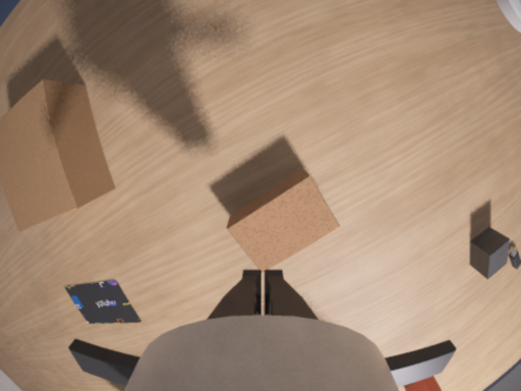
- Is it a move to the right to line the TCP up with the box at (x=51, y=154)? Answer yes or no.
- no
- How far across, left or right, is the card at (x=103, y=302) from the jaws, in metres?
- left by 0.163 metres
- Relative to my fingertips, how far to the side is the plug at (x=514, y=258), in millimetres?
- right by 312 millimetres
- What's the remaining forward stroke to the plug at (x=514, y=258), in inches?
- 2.3 inches
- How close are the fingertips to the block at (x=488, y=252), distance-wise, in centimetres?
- 21.7 centimetres
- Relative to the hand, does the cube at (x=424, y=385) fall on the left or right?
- right
